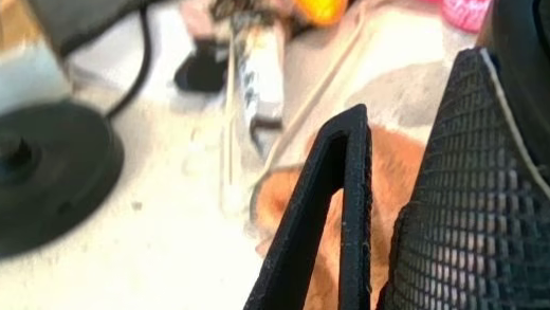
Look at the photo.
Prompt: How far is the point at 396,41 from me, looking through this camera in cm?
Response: The distance between the lens and the point at 396,41 is 52.6 cm.

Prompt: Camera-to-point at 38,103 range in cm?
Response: The distance between the camera and the point at 38,103 comes out to 53.6 cm.

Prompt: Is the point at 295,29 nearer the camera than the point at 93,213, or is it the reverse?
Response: Between the point at 295,29 and the point at 93,213, the one more in the foreground is the point at 93,213.

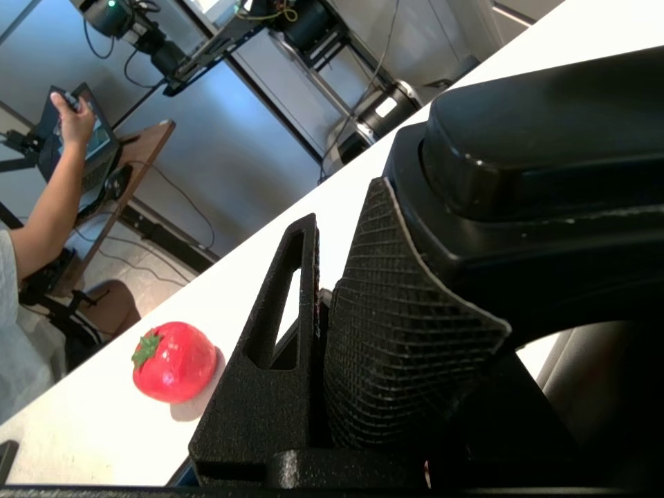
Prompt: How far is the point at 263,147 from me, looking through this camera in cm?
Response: The distance between the lens and the point at 263,147 is 166.6 cm.

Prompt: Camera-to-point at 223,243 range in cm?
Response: The distance between the camera and the point at 223,243 comes out to 185.8 cm.

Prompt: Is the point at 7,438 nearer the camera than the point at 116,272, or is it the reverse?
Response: Between the point at 7,438 and the point at 116,272, the one more in the foreground is the point at 7,438.

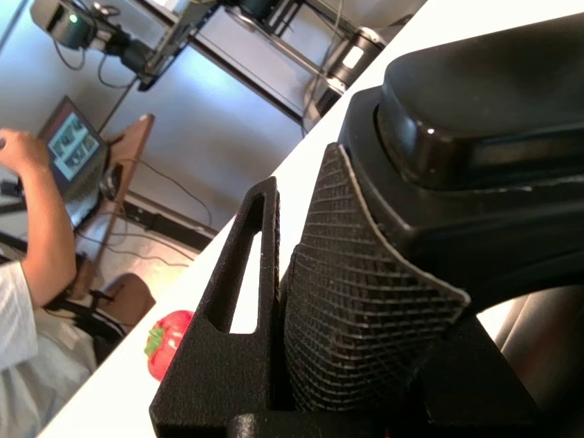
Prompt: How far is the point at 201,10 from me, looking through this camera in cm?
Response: The distance between the lens and the point at 201,10 is 113.2 cm.

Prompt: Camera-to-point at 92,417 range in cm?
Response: The distance between the camera and the point at 92,417 comes out to 60.3 cm.

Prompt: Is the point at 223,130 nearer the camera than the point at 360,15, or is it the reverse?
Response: Between the point at 223,130 and the point at 360,15, the one more in the foreground is the point at 360,15.

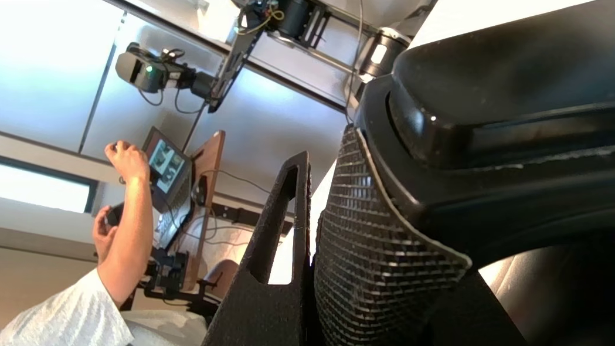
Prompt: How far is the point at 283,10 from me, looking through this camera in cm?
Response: The distance between the lens and the point at 283,10 is 119.5 cm.

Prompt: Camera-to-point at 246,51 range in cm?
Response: The distance between the camera and the point at 246,51 comes out to 125.2 cm.

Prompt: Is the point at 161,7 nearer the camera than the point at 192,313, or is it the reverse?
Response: Between the point at 161,7 and the point at 192,313, the one more in the foreground is the point at 192,313.

